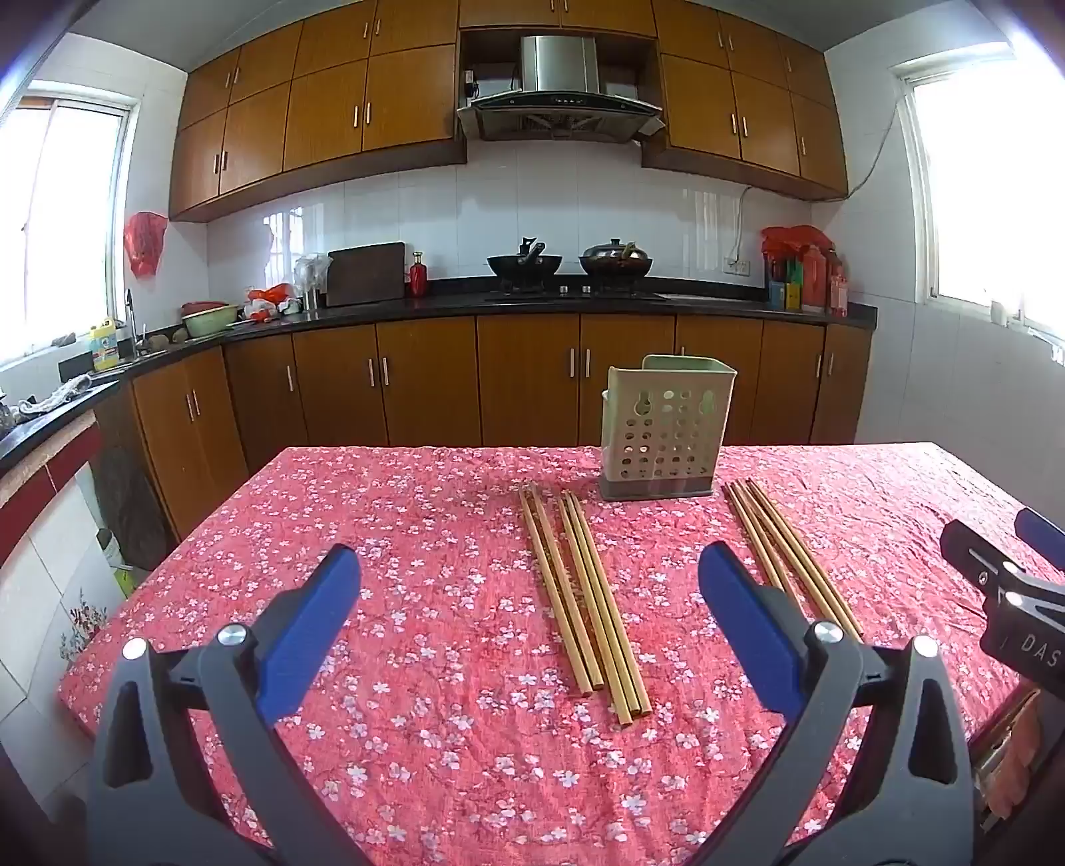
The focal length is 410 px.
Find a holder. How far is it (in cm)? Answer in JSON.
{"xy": [662, 436], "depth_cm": 40.5}
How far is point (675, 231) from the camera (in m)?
1.859
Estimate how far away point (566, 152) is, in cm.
170.1
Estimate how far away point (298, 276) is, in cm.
174.1
